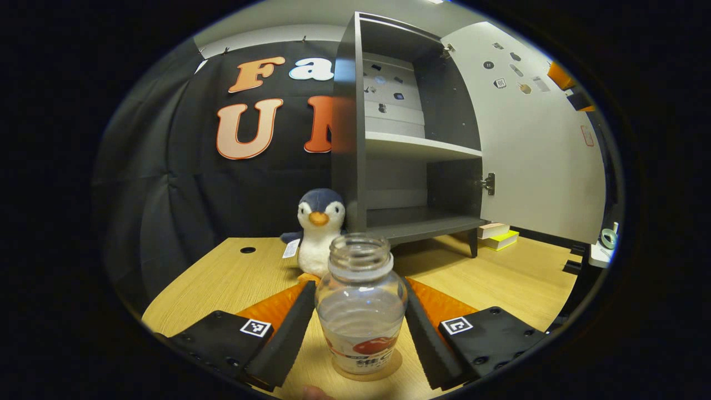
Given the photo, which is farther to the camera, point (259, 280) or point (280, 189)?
point (280, 189)

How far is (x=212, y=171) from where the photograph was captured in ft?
1.931

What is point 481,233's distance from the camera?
0.460 m

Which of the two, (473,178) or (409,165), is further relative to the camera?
(409,165)

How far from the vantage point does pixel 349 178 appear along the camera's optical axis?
1.105 feet

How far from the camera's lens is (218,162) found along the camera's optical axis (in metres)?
0.587

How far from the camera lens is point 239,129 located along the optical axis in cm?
58.3

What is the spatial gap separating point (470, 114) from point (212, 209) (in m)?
1.060

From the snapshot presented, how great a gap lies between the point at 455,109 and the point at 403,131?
0.222m

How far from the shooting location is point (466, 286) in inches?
11.40

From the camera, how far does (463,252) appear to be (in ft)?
1.518

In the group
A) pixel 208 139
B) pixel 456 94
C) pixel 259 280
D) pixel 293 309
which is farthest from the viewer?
pixel 208 139

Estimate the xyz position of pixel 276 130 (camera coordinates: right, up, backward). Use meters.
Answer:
(-0.312, 0.332, -0.620)

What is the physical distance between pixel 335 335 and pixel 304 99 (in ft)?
2.752

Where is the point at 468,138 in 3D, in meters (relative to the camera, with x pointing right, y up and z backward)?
(0.341, 0.216, -0.414)

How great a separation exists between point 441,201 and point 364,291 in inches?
21.39

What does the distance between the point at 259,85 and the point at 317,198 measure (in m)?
0.766

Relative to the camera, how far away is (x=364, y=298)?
0.091 m

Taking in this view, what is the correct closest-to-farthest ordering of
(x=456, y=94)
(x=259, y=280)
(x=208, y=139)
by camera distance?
(x=259, y=280)
(x=456, y=94)
(x=208, y=139)

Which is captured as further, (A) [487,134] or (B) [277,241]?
(B) [277,241]

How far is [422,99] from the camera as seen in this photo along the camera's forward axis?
0.590 meters

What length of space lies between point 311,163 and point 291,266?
0.445 meters

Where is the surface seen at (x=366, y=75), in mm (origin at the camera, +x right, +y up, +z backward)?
(55, 593, -554)
